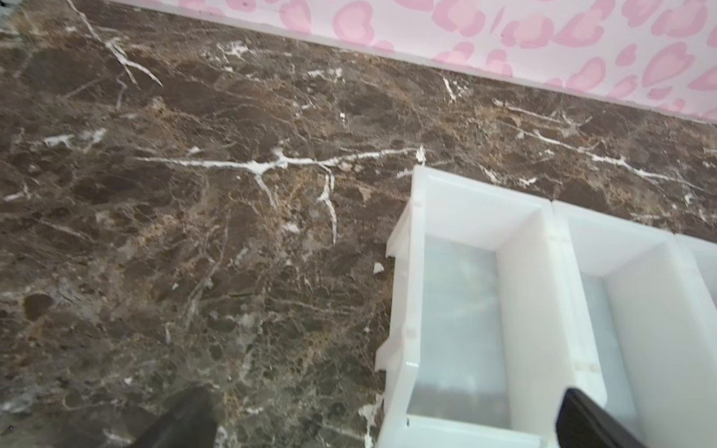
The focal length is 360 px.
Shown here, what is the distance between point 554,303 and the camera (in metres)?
0.248

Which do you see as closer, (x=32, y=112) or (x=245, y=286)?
(x=245, y=286)

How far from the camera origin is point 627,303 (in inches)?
12.77

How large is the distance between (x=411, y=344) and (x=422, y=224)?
3.08 inches

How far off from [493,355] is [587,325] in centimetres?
8.2

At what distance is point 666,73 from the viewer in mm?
538

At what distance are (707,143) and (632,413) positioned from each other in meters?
0.491

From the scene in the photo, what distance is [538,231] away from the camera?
283mm

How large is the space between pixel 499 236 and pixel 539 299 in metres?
0.075

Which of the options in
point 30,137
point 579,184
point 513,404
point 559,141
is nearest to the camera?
point 513,404

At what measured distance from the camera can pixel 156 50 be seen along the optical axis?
0.393 m

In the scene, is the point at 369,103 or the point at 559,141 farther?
the point at 559,141

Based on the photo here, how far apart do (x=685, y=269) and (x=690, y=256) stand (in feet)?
0.057

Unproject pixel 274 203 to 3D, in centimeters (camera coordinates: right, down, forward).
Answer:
(-7.4, -1.8, 33.1)

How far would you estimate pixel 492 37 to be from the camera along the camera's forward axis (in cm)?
49.2

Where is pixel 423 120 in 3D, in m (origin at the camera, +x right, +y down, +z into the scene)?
(0.079, -0.117, 0.426)

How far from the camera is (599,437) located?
0.246 feet

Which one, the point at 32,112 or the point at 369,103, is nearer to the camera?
the point at 32,112

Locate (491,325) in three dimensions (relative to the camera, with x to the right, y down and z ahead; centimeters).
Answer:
(11.6, 8.1, 31.2)

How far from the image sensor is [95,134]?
1.084 ft

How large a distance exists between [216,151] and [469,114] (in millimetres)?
300

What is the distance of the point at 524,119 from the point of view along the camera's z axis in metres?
0.469

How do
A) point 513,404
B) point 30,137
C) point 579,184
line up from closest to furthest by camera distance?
point 513,404 → point 30,137 → point 579,184
